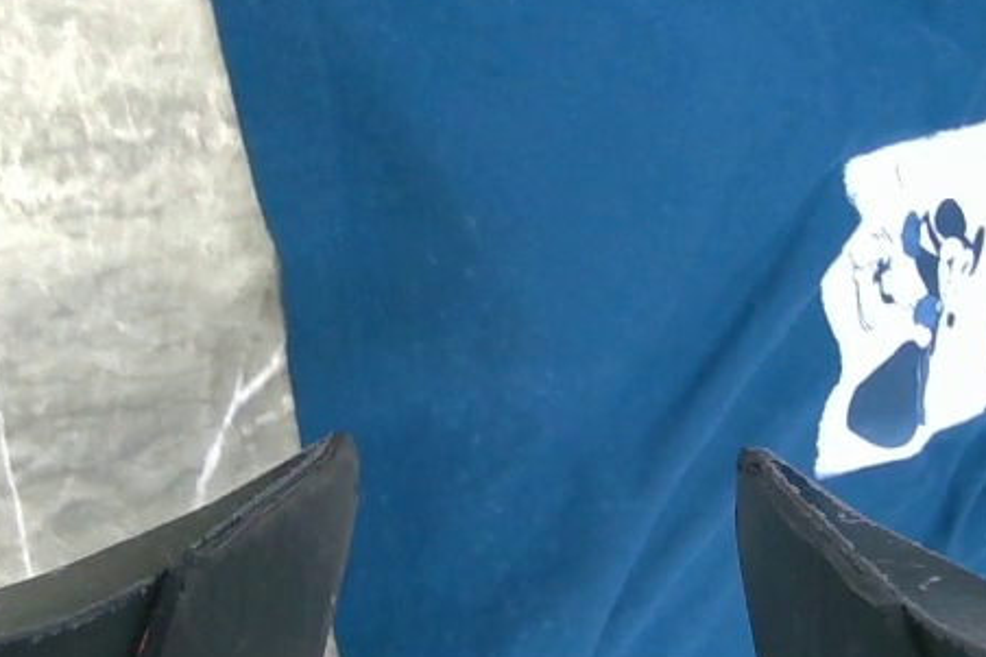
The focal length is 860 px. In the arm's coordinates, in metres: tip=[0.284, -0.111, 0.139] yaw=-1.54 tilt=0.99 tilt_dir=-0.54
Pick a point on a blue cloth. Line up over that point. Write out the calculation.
Blue cloth: at (596, 127)
Going straight down, the gripper lands at: (278, 383)
Offset right in the picture ~ 0.111 m
Offset up in the picture ~ 0.085 m
Picture right, in the arm's axes = (cos(yaw), sin(yaw)) = (cos(-1.54), sin(-1.54)) = (0.031, -1.000)
Picture up, in the arm's axes = (-sin(yaw), cos(yaw)) = (1.000, 0.031)
Move = offset right * picture right + offset up * picture up = 0.111 * (0.031, -1.000) + 0.085 * (1.000, 0.031) = (0.088, -0.108) m
Goal = tip + move = (0.284, -0.111) + (0.088, -0.108) = (0.372, -0.219) m
Distance to move = sqrt(0.088**2 + (-0.108)**2) = 0.139 m
Already lined up (within 0.02 m)? 0.139 >= 0.02, so no
